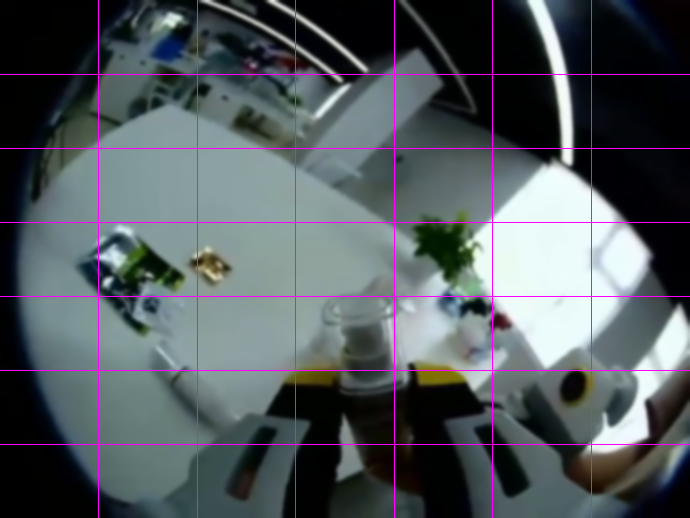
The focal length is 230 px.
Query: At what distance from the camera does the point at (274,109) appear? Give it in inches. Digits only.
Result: 90.7
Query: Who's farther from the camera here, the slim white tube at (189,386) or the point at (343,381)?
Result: slim white tube at (189,386)
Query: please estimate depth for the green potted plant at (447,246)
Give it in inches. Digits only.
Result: 39.1
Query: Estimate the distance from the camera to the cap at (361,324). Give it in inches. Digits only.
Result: 3.2
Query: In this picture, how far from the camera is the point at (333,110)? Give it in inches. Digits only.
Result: 92.3
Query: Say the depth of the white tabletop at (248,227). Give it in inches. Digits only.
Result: 17.8
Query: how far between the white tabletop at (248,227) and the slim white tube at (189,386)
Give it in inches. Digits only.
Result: 14.7
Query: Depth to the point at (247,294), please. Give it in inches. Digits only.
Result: 13.2
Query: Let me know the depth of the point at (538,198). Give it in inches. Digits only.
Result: 75.4
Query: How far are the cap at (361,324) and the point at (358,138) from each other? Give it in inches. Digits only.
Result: 116.4
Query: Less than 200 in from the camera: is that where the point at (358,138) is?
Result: Yes
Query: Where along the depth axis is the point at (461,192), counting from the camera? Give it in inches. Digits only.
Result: 99.2
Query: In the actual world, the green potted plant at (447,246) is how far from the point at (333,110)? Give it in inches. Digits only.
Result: 95.1
